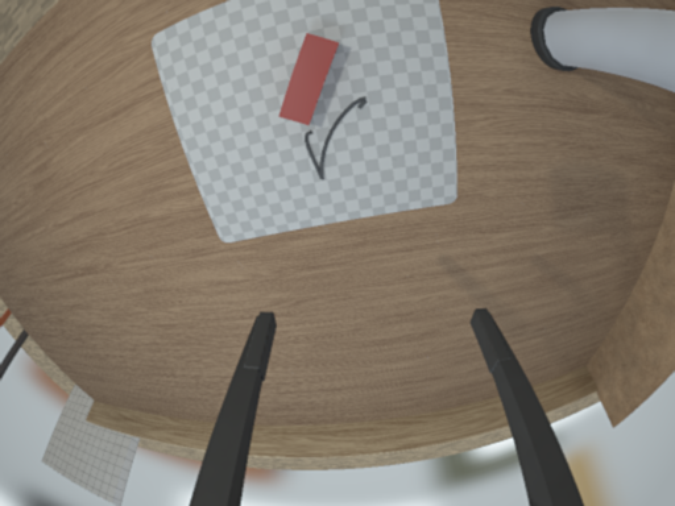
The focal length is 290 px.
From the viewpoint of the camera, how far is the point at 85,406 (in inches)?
45.26

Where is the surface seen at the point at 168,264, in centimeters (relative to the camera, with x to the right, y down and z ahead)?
(-28.2, 1.9, 43.0)

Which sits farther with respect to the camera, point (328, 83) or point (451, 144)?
point (451, 144)

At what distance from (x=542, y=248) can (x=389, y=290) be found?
0.928 feet

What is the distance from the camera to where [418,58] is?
270mm

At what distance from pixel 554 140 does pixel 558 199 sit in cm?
10.1

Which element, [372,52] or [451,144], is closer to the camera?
[372,52]

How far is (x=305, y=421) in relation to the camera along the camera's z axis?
0.762m

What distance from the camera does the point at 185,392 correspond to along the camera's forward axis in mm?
688

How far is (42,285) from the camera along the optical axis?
1.534 ft

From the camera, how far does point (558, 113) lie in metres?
0.291

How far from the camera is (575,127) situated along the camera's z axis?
29.8 cm

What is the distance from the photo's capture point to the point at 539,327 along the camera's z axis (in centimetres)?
54.4

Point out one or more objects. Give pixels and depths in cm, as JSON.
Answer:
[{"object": "block", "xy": [307, 78], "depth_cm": 26.1}]

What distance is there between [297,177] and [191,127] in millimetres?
152

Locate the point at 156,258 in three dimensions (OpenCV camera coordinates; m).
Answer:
(-0.303, 0.010, 0.424)

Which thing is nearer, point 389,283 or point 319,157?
point 319,157

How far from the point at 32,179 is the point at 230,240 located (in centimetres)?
44.2
